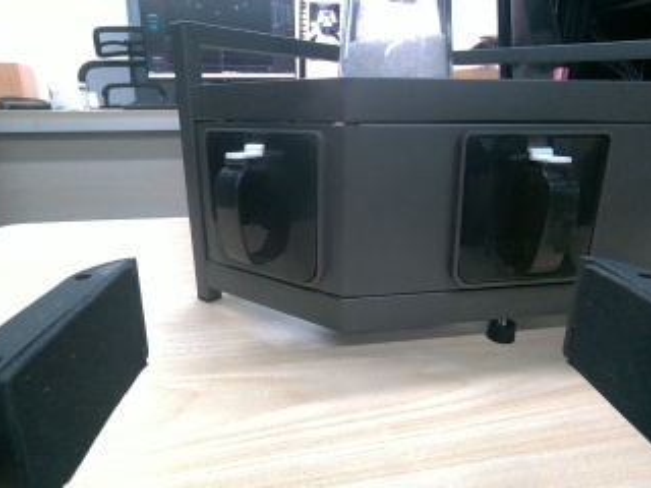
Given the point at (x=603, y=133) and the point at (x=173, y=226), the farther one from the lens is the point at (x=173, y=226).
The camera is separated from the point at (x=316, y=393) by 16.9 centimetres.
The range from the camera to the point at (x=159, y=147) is 153.3 centimetres.
